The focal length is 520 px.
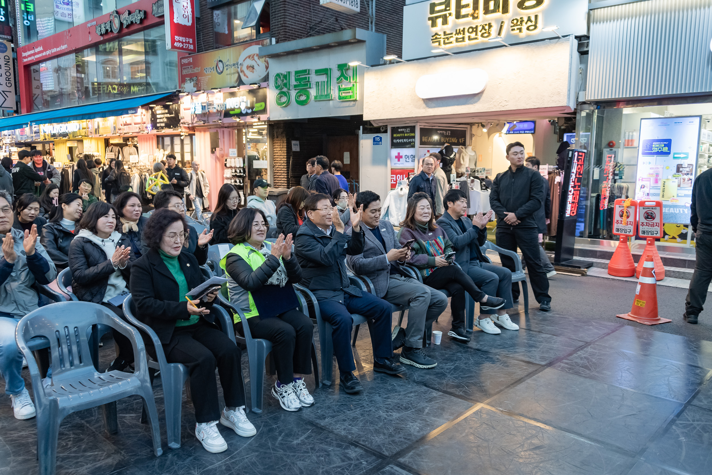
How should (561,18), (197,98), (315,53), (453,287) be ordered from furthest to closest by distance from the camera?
(197,98), (315,53), (561,18), (453,287)

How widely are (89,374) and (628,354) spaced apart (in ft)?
14.4

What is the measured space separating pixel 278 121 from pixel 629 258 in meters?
9.31

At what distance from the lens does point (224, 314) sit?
3562 mm

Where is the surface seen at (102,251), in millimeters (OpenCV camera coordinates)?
(-2004, 113, 4121)

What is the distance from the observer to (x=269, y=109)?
13672mm

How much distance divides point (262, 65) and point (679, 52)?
9.71m

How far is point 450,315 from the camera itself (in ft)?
20.0

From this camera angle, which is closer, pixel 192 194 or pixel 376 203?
pixel 376 203

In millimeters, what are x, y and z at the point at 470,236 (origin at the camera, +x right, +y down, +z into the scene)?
(1141, -6, 5203)

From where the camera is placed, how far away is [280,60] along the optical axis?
13352mm

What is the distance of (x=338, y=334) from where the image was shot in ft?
13.0

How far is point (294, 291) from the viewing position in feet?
13.0

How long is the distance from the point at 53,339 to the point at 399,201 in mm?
7845

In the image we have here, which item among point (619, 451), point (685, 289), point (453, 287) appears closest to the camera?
point (619, 451)

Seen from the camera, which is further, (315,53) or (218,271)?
(315,53)

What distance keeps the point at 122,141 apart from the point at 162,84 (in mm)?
3073

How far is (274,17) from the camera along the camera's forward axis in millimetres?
13781

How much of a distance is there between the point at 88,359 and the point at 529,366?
3.42 meters

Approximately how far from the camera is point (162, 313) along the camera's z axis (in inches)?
126

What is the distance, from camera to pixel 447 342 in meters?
5.09

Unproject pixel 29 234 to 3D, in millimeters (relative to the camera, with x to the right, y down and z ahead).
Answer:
(-2726, -29, 4352)

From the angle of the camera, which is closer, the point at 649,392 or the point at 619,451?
the point at 619,451
